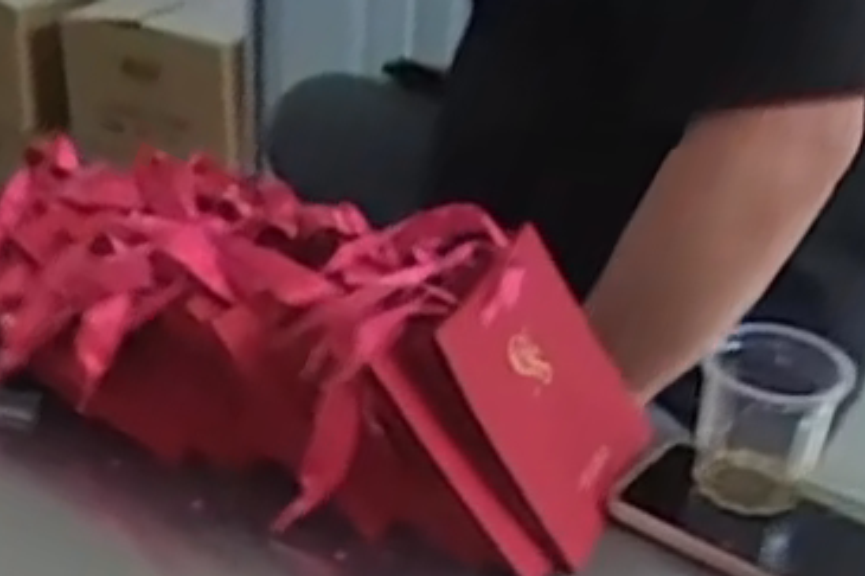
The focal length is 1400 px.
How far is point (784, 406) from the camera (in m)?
0.702
